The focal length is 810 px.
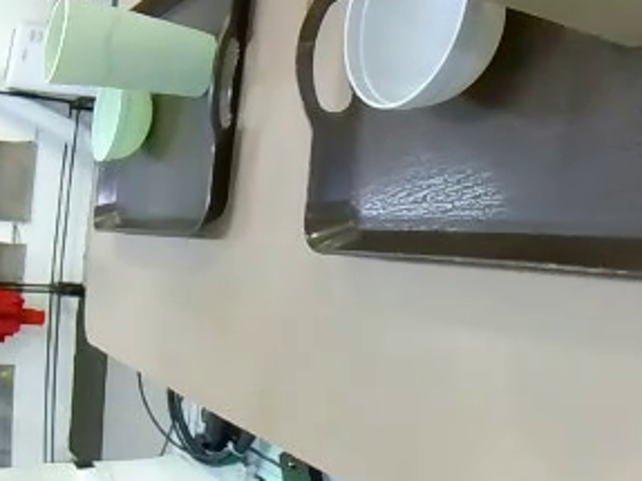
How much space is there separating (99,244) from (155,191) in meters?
0.229

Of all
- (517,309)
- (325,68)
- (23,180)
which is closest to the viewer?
(517,309)

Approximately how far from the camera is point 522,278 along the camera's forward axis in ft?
1.377

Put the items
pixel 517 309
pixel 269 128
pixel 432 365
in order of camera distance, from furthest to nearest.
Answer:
1. pixel 269 128
2. pixel 432 365
3. pixel 517 309

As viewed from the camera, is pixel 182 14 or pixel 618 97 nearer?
pixel 618 97

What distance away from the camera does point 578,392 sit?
0.380 metres

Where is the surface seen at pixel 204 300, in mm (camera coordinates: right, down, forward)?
(-112, 57, 774)

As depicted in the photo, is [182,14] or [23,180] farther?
[23,180]

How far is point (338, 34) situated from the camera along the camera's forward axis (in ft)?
1.914

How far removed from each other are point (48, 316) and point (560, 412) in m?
4.150

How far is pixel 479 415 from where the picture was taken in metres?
0.439

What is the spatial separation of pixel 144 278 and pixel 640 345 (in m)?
0.670

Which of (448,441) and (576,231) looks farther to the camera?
(448,441)

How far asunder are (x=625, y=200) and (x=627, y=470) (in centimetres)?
12.7

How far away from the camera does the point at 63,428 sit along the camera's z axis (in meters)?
4.356

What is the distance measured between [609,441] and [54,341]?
13.993 feet

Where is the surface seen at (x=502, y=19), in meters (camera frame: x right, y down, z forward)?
(0.096, -0.122, 0.424)

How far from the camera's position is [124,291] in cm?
98.9

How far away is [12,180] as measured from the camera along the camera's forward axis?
4148mm

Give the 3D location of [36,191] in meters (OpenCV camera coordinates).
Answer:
(-1.534, -0.288, 4.217)

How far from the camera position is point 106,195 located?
1.062 meters

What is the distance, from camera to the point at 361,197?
54.3cm

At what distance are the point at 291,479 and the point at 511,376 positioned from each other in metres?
0.498
